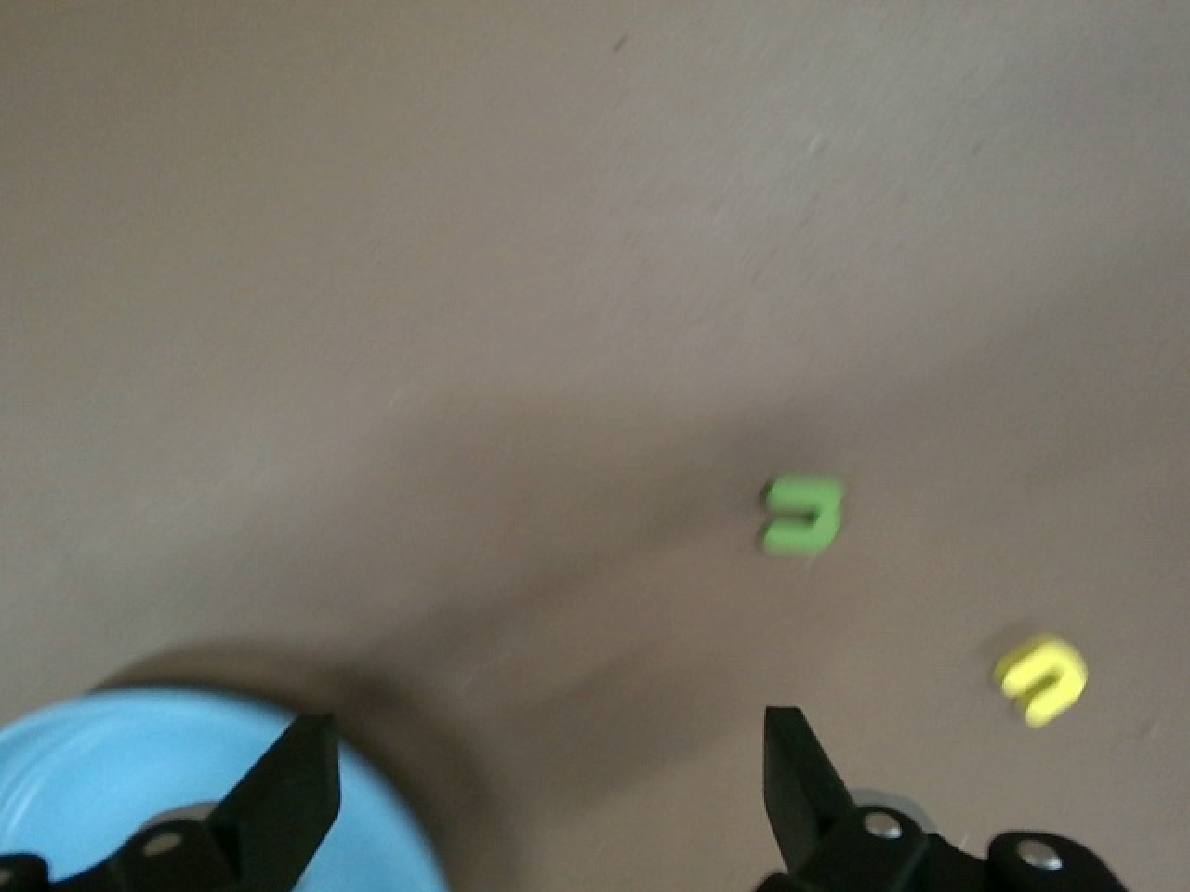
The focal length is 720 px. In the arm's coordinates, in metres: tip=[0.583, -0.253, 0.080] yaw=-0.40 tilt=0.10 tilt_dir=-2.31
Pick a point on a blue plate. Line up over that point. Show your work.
Blue plate: at (131, 779)
Where the gripper would land: (579, 587)
Gap right in the picture ≈ -0.166 m
Gap up in the picture ≈ -0.070 m
Picture right, in the arm's axes = (cos(yaw), sin(yaw)) = (cos(-0.40), sin(-0.40)) = (0.921, -0.389)
Picture up, in the arm's axes = (-sin(yaw), cos(yaw)) = (0.389, 0.921)
Move = gap right * picture right + gap up * picture up = -0.166 * (0.921, -0.389) + (-0.070) * (0.389, 0.921) = (-0.180, 0.000) m
New position = tip + move = (0.583, -0.253) + (-0.180, 0.000) = (0.403, -0.253) m
Length of the move = sqrt((-0.180)^2 + 0.000^2) = 0.180 m
Lined up to begin with (within 0.02 m)? 0.180 >= 0.02, so no
